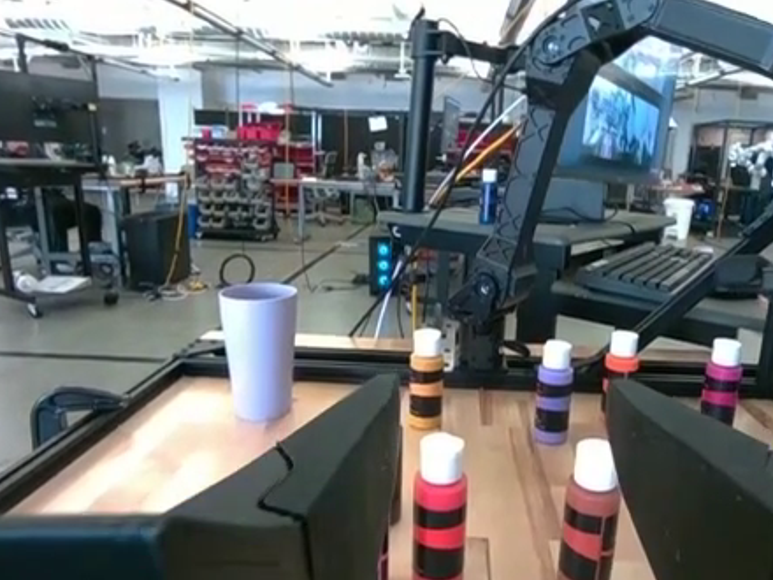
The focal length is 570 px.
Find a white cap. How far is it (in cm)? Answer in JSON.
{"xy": [441, 445], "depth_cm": 34.7}
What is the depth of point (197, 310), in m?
3.875
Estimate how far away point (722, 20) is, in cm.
49.0
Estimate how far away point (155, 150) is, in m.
5.013
